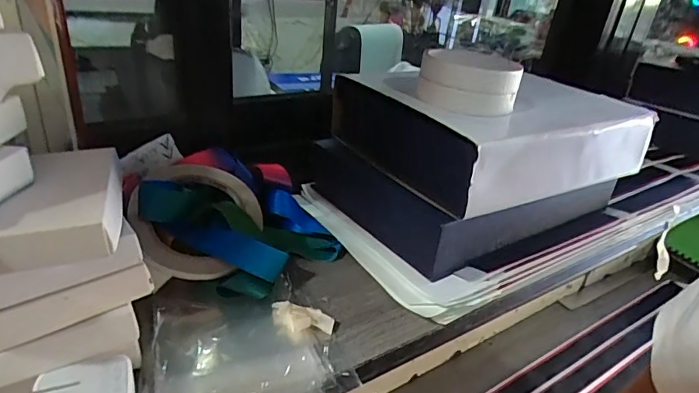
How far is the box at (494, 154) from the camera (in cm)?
45.1
